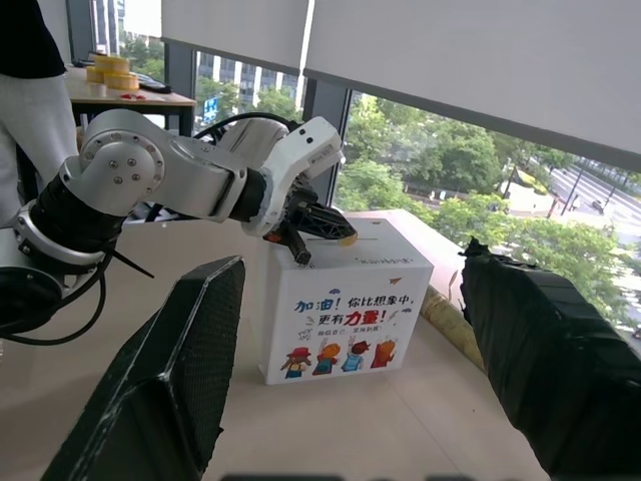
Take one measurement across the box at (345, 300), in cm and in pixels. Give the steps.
Physical span ~ 19.3 cm
Edge pixels: (263, 302), (421, 300)
Apparent span = sqrt((421 - 263)**2 + (302 - 300)**2) = 158 px
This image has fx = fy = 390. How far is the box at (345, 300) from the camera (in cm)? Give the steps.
Distance = focal length * physical span / apparent span = 390 * 19.3 / 158 = 47.6 cm
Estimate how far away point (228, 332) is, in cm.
8.9
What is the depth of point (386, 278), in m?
0.454
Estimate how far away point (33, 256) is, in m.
0.299
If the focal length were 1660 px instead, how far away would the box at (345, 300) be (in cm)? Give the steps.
Distance = focal length * physical span / apparent span = 1660 * 19.3 / 158 = 202.8 cm
